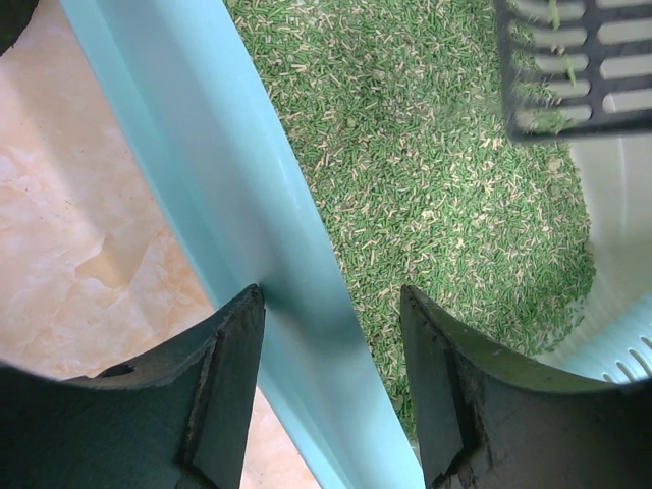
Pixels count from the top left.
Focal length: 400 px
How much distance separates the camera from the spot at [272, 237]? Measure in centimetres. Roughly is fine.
12 cm.
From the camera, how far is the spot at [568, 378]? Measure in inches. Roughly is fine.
3 in.
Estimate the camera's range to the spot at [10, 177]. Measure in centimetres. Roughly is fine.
22 cm.
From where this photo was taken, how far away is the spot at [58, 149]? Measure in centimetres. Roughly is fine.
23 cm.
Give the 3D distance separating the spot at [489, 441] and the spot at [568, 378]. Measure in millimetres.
18 mm.
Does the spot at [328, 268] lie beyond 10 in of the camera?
No.
